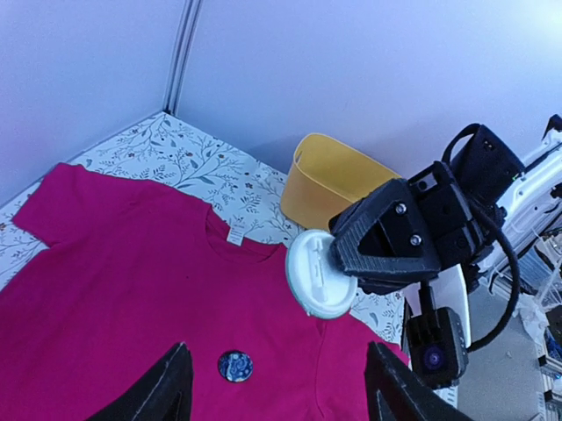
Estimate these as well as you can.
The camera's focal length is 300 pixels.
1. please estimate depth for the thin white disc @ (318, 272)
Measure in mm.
about 130 mm
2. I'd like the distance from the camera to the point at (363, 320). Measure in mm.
about 471 mm
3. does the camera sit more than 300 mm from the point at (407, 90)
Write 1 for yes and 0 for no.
1
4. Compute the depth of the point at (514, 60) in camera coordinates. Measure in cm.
about 42.6 cm
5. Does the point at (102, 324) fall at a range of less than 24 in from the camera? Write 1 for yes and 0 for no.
1
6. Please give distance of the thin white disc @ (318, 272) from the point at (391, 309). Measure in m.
about 0.454 m
